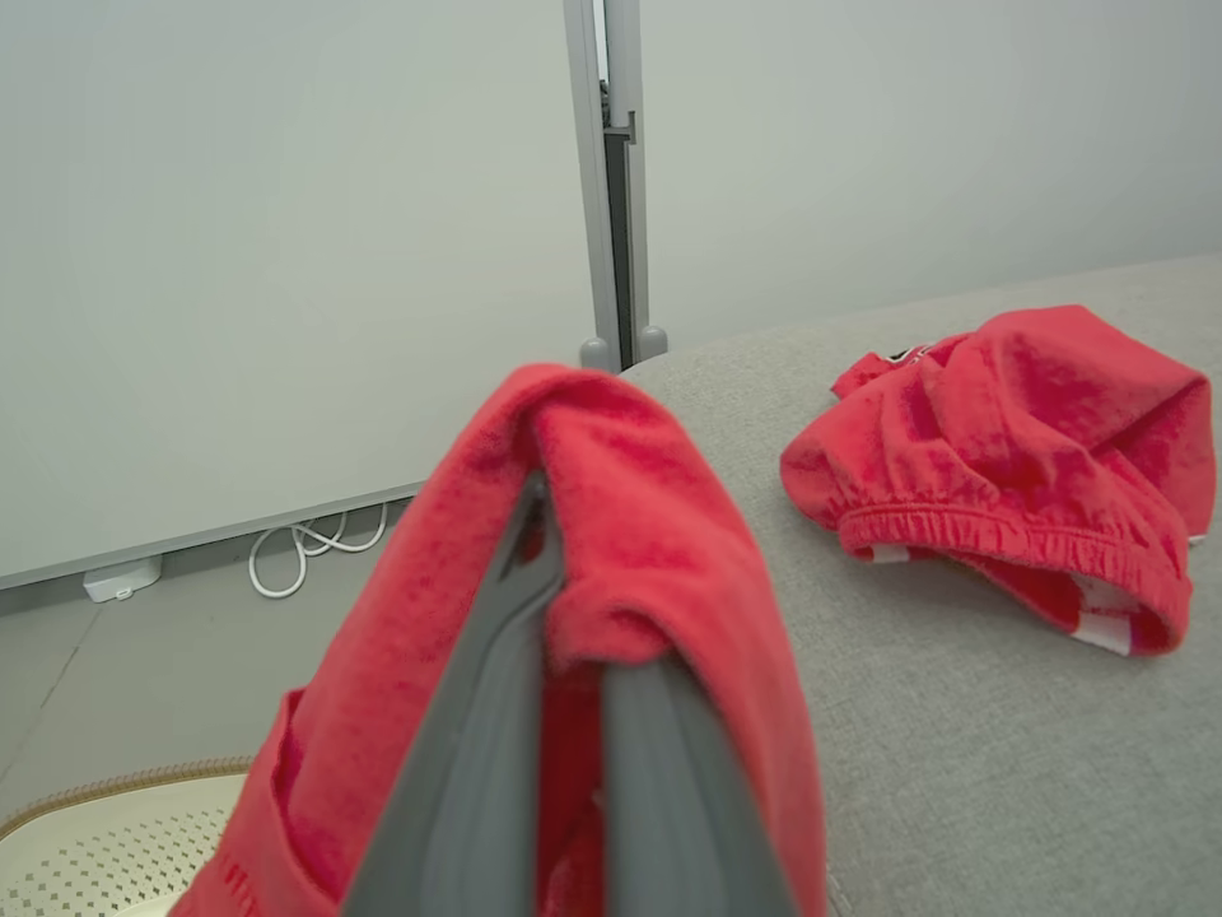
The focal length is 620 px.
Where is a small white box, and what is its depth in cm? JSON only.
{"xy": [115, 581], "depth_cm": 85.6}
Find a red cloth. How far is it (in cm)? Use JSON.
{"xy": [1008, 454], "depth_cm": 22.7}
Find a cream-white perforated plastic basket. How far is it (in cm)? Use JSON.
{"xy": [98, 855], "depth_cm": 47.9}
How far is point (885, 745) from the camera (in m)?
0.230
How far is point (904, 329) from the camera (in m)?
0.484
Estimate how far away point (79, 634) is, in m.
0.812
